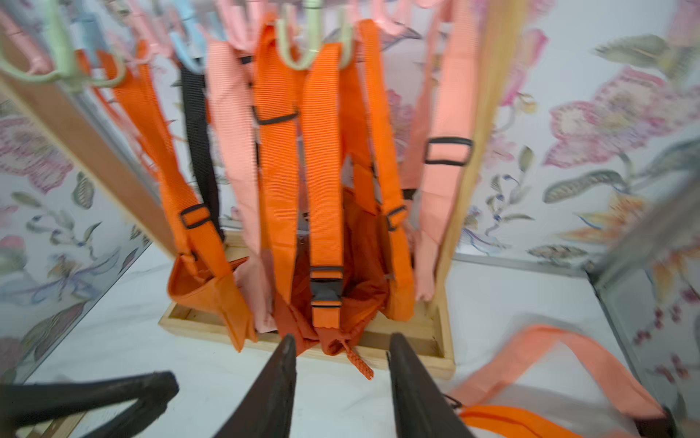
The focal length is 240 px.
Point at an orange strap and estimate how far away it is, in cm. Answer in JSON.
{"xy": [275, 83], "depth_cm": 21.6}
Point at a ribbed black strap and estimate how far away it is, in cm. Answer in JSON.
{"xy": [193, 81], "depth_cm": 25.2}
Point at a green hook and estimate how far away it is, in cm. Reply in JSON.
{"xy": [69, 73], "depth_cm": 21.3}
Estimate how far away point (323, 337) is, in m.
0.356
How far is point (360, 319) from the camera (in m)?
0.419
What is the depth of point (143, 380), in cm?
12.0
